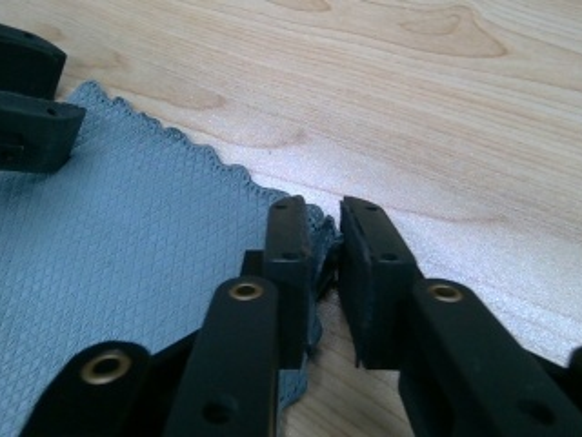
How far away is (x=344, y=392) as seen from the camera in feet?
0.325

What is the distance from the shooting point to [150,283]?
0.116 metres

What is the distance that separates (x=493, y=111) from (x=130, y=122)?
0.121m

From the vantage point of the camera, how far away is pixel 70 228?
0.124m

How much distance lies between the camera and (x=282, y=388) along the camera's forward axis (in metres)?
0.098

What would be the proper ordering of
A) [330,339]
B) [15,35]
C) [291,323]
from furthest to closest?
1. [15,35]
2. [330,339]
3. [291,323]

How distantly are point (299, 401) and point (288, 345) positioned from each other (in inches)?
1.43

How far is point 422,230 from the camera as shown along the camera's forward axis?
0.114 m

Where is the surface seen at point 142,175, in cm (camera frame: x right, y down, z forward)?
(-4.9, -1.4, 13.0)

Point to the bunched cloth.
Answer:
[88, 274]

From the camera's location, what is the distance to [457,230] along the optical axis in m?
0.113

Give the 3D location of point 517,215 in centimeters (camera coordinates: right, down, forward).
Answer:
(6.5, -0.1, 11.3)

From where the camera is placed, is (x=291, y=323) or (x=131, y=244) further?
(x=131, y=244)

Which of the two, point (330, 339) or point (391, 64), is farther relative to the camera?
point (391, 64)

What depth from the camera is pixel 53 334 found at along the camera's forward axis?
109 mm

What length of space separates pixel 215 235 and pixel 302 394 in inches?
1.92

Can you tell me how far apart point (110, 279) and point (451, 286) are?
9.5cm

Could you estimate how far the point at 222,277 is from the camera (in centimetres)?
10.9
